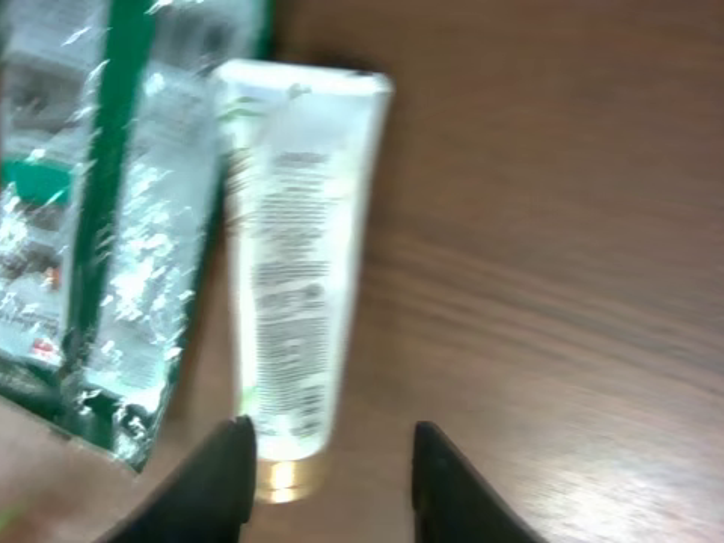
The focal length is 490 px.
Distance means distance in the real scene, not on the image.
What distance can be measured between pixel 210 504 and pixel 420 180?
7.75 inches

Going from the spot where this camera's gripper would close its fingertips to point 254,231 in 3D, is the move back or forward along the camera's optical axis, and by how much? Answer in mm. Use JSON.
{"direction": "forward", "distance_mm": 121}

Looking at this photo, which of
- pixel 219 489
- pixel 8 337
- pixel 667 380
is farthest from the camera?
pixel 8 337

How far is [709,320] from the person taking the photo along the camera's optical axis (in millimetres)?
240

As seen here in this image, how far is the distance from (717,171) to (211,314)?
0.257 m

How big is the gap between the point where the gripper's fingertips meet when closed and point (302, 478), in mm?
187

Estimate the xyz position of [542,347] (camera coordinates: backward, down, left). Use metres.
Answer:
(-0.255, 0.038, -0.090)

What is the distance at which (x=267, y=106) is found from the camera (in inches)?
8.18

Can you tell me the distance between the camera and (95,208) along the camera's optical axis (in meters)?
0.255

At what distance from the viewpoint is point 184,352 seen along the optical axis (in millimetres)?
290

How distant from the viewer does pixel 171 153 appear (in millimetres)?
245

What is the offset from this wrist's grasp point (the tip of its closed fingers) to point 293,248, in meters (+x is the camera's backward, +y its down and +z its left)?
(-0.132, -0.045, 0.024)

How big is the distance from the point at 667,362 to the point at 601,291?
0.047 meters

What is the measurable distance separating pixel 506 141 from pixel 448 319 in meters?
0.092

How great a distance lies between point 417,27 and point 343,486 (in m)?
0.255

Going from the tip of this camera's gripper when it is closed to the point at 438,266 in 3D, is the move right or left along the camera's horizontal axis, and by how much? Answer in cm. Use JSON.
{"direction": "right", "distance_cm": 4.6}

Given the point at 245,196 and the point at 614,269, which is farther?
the point at 614,269

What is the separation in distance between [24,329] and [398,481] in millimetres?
245

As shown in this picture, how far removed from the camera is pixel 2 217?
250 mm

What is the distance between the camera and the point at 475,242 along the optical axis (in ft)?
0.810

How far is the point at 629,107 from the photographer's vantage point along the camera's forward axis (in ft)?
0.730

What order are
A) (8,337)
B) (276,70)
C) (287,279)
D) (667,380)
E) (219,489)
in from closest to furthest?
(219,489) < (276,70) < (287,279) < (667,380) < (8,337)

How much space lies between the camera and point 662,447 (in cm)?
25.8

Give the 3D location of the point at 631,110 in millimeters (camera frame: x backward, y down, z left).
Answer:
(-223, -70, -117)

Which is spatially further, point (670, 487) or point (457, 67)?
point (670, 487)

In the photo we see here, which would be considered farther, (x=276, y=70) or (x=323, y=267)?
(x=323, y=267)

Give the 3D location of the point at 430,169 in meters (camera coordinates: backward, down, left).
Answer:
(-0.241, -0.049, -0.033)
